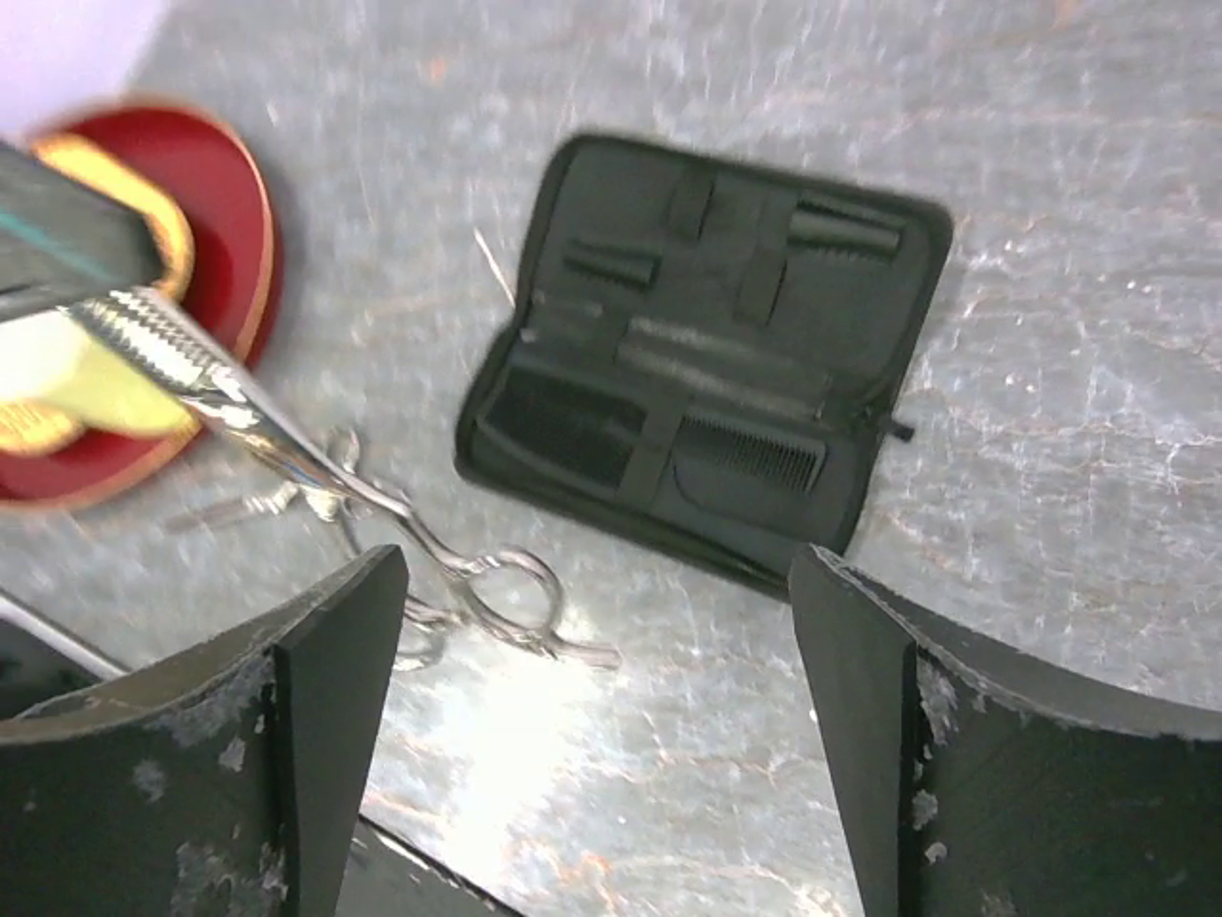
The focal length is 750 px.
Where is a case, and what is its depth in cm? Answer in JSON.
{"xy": [684, 386], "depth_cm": 40.5}
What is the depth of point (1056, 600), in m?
0.348
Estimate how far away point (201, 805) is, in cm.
7.4
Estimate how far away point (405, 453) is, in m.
0.444
